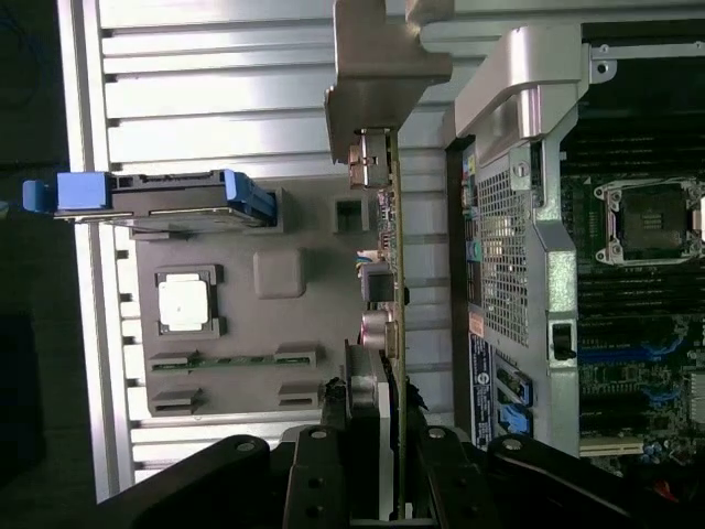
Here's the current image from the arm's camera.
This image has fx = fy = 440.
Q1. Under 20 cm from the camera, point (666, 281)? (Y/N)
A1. N

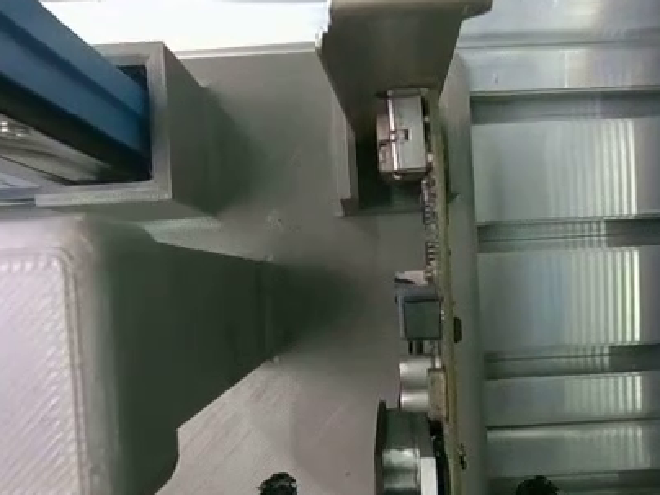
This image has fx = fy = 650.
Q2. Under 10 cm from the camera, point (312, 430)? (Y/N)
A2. N

